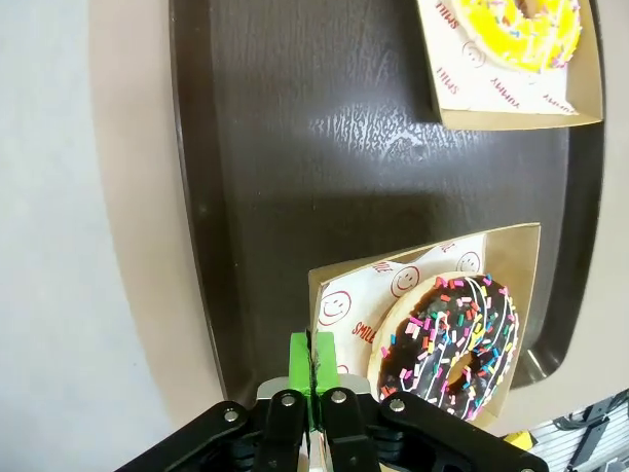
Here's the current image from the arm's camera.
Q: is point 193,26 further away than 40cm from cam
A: No
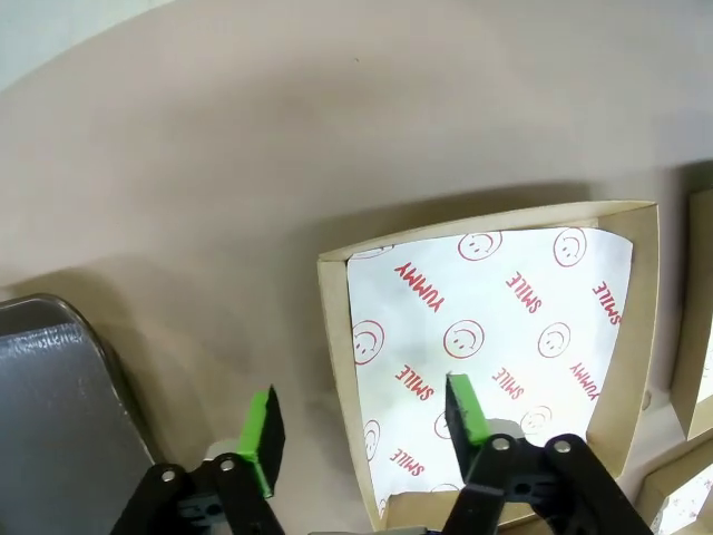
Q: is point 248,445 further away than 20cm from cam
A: No
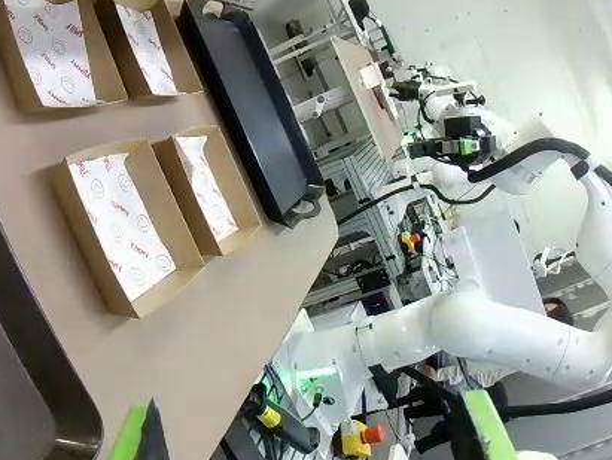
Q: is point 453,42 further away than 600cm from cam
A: No
